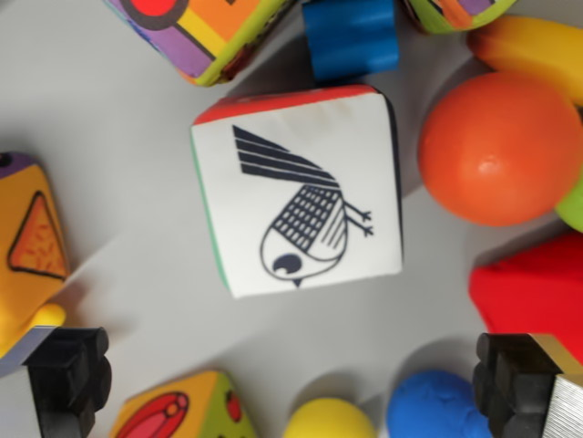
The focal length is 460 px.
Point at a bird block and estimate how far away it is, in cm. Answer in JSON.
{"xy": [296, 166], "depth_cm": 18.4}
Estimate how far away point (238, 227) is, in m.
0.191
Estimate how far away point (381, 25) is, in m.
0.210
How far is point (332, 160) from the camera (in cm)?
18.3
